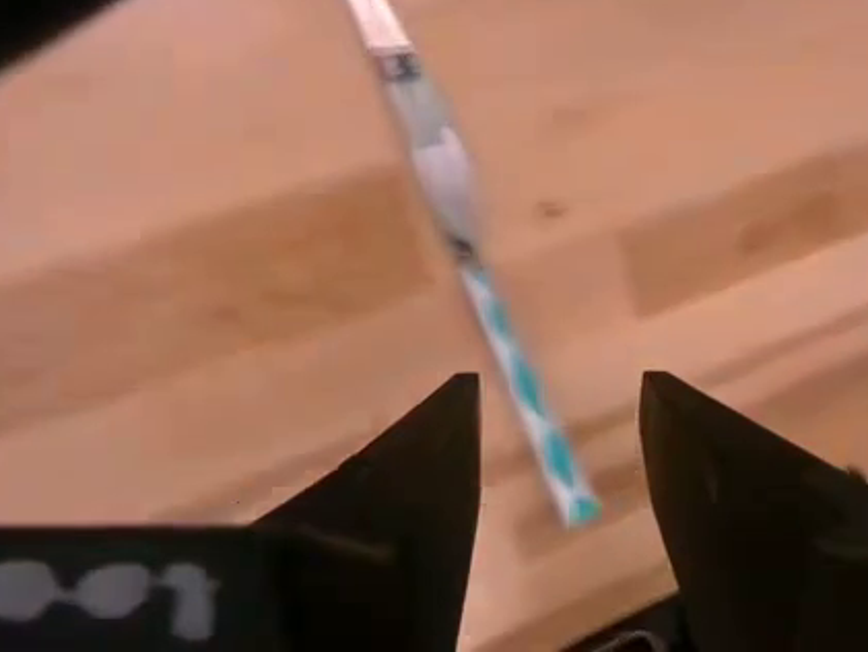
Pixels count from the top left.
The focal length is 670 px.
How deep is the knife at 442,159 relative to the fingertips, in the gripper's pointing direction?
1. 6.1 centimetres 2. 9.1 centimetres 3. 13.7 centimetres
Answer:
3. 13.7 centimetres
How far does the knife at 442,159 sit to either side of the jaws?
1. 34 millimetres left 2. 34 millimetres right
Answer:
1. 34 millimetres left
